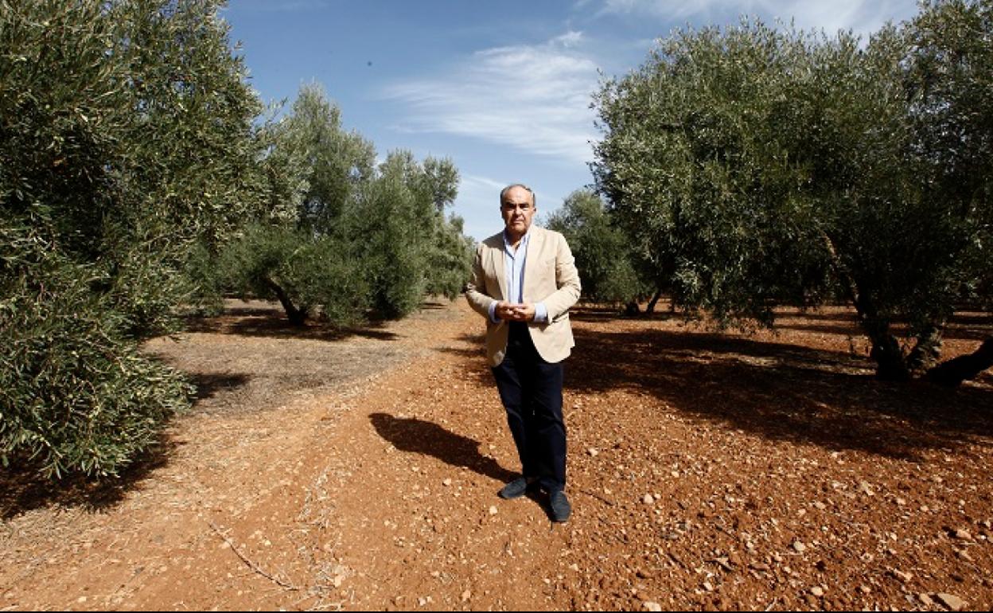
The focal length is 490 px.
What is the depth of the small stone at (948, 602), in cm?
343.4
